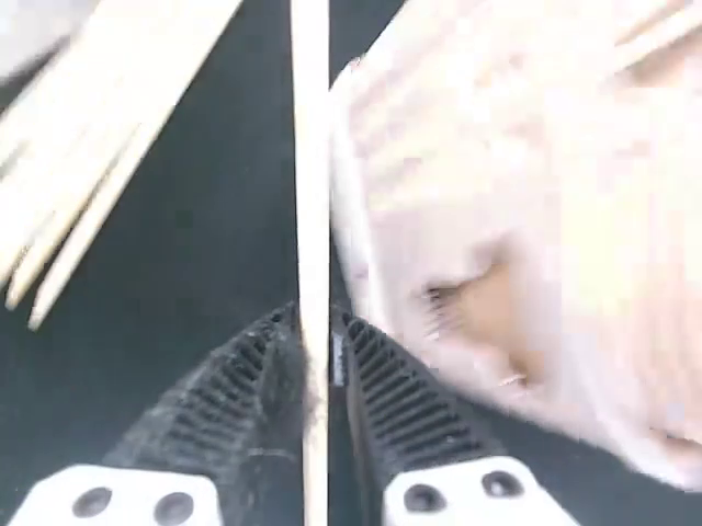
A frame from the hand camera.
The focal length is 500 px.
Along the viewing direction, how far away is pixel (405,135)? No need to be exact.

18 cm

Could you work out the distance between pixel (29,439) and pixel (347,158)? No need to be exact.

18 cm

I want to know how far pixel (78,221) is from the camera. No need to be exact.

22 cm

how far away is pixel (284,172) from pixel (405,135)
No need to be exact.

8 cm

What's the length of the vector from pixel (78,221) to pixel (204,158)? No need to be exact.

6 cm

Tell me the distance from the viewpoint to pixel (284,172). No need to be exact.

24 cm

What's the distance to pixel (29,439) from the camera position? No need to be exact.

21 cm

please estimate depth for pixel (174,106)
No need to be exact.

23 cm

